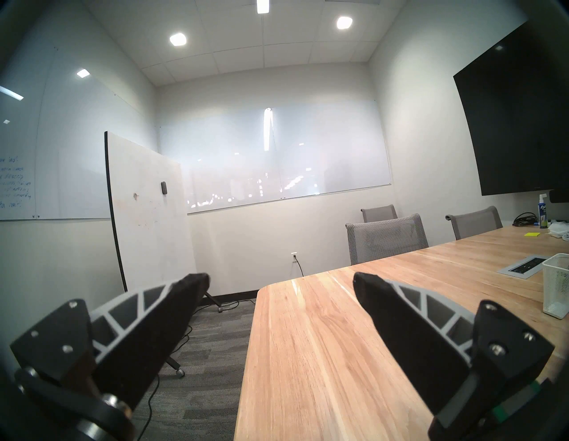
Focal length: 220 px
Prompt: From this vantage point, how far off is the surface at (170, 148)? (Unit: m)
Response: About 2.675 meters.

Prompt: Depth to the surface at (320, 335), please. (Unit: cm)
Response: About 47.8 centimeters.

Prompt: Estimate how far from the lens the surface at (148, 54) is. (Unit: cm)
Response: About 204.0 centimeters.

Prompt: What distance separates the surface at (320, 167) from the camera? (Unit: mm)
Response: About 2765 millimeters.

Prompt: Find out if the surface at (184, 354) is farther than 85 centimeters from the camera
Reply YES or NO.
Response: YES.

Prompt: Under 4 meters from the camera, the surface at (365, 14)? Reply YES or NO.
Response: YES.

